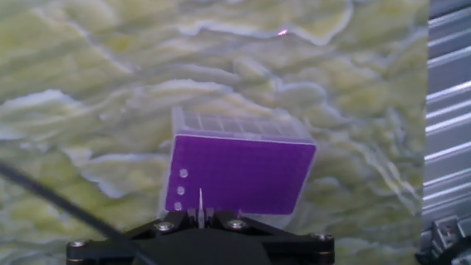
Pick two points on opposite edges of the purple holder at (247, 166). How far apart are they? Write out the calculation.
True size ≈ 11.9 cm
Opposite edges: (172, 159), (309, 171)
Apparent size = √((309 − 172)² + (171 − 159)²) = 138 px
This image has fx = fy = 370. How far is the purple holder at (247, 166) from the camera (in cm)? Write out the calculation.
Distance from the camera = focal length × true size / apparent size = 370 × 11.9 / 138 = 31.9 cm
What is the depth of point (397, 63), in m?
0.335
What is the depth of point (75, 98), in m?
0.309
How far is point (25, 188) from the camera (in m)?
0.348
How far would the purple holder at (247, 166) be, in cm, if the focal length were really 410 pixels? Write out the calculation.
Distance from the camera = focal length × true size / apparent size = 410 × 11.9 / 138 = 35.4 cm
